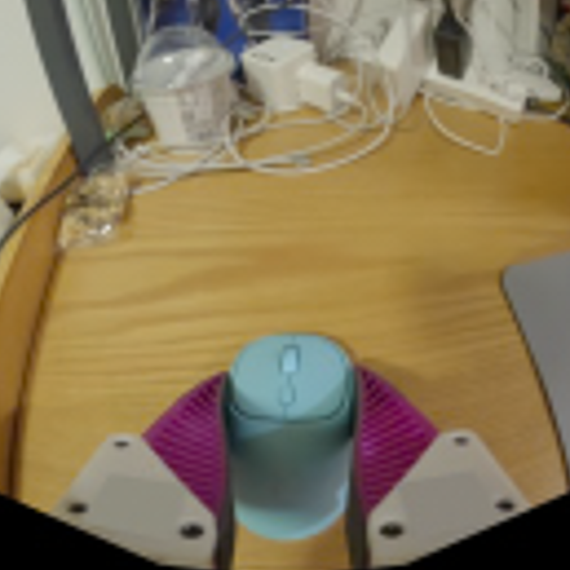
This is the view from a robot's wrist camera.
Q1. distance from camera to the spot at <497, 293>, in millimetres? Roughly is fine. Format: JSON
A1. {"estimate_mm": 234}

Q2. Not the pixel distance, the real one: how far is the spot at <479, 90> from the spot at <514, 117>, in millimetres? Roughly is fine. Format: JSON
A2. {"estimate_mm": 50}

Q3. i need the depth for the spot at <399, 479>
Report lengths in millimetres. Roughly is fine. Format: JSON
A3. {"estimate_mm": 89}

